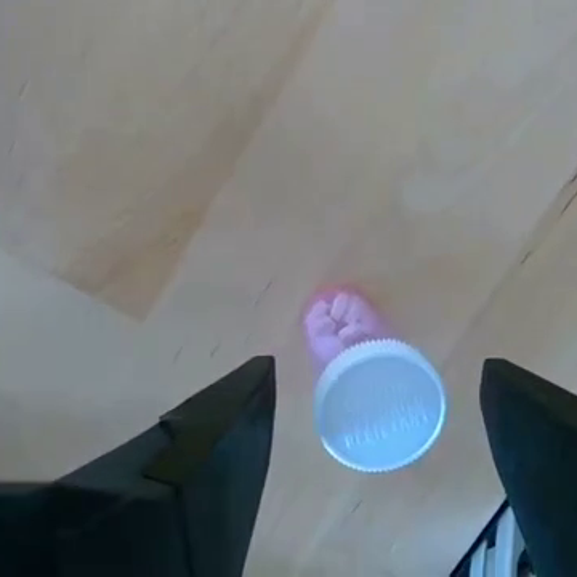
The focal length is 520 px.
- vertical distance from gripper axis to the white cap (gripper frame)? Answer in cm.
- 0.4 cm down.
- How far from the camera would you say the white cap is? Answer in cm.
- Around 11.1 cm.
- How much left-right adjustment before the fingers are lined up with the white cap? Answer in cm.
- 0.2 cm left.
